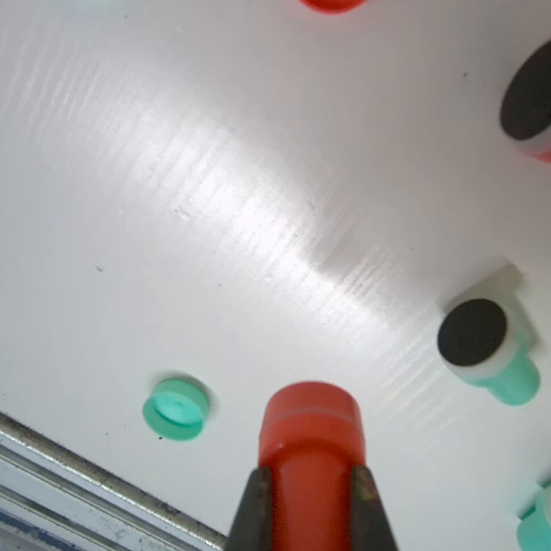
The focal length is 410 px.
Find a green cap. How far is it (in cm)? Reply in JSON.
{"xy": [176, 409], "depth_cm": 17.5}
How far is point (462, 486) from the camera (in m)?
0.187
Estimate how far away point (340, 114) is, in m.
0.119
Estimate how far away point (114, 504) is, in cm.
21.3
